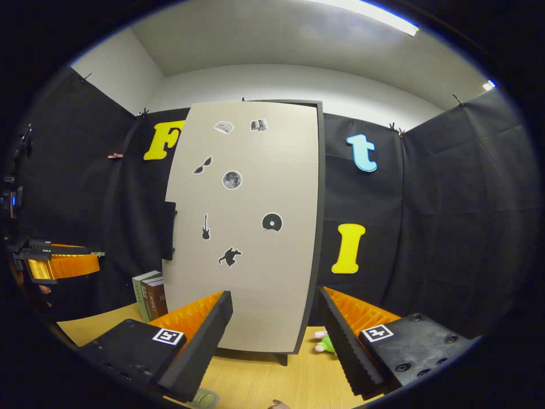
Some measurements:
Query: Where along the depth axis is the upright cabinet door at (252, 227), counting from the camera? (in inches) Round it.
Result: 14 inches, roughly.
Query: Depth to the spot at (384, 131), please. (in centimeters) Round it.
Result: I'd say 96 centimeters.
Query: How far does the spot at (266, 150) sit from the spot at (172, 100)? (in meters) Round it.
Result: Close to 1.28 meters.
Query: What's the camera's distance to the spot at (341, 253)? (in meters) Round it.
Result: Somewhere near 0.85 meters.
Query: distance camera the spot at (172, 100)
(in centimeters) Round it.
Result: Its depth is about 105 centimeters.
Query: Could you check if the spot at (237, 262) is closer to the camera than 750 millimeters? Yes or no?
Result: Yes
